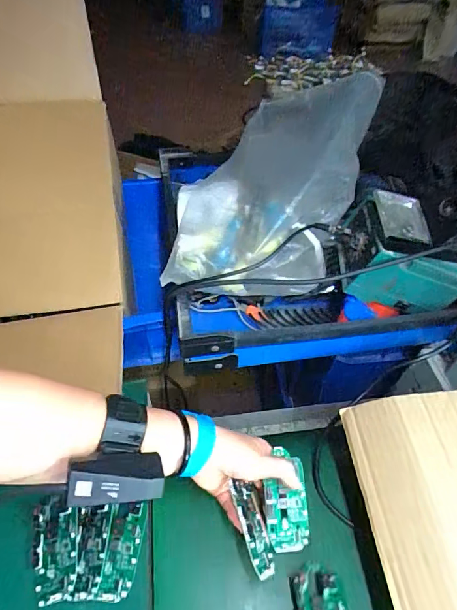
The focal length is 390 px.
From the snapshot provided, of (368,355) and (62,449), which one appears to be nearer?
(62,449)

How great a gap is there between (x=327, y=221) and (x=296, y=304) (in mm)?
132

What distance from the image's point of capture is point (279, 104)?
60.0cm

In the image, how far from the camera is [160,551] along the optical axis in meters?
0.441

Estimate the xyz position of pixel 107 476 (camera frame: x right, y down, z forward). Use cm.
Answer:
(-8.9, 12.5, 28.3)

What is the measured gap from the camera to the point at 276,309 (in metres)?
0.588

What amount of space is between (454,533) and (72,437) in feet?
1.119

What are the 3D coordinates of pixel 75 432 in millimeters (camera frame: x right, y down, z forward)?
(-120, 100, 304)

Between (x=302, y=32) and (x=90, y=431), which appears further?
(x=302, y=32)

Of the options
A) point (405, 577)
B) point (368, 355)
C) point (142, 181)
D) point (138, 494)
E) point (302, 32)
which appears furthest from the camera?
point (302, 32)

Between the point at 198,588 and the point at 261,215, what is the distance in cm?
45.2

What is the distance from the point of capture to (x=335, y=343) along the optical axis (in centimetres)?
51.2

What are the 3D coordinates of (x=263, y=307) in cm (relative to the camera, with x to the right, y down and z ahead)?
(5.3, 0.4, 59.1)

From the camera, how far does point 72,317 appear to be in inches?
20.55

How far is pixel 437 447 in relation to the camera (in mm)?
393

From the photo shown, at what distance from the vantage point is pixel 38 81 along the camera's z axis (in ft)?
1.564

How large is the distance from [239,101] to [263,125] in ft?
0.855

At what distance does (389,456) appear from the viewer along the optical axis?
1.308 ft

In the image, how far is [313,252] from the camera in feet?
1.721

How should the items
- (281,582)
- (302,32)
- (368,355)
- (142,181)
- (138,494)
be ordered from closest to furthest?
(138,494) < (281,582) < (368,355) < (142,181) < (302,32)

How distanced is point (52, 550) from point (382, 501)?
333 mm

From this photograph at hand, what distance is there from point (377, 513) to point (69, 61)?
1.873ft

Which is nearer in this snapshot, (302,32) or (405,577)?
(405,577)
